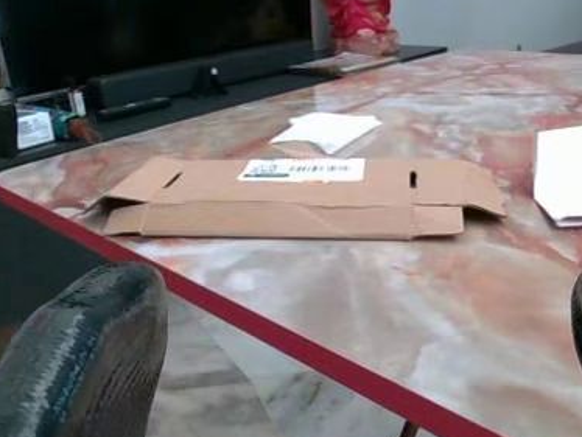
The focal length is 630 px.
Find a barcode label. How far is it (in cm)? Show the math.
Position in the image: (282, 170)
Edge pixels: (243, 171), (363, 171)
Apparent size = 363 − 243 = 120 px
True size ≈ 9.9 cm
Distance from the camera = focal length × true size ÷ apparent size = 630 × 9.9 ÷ 120 = 52.0 cm
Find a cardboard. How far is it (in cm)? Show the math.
Position in the image: (403, 201)
Edge pixels: (105, 196), (504, 201)
Apparent size = √((504 − 105)² + (201 − 196)²) = 399 px
True size ≈ 29.1 cm
Distance from the camera = focal length × true size ÷ apparent size = 630 × 29.1 ÷ 399 = 45.9 cm
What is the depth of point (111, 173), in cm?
59.5
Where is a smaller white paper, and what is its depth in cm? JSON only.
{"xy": [327, 131], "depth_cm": 64.5}
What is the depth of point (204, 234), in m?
0.434
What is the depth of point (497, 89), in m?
0.790
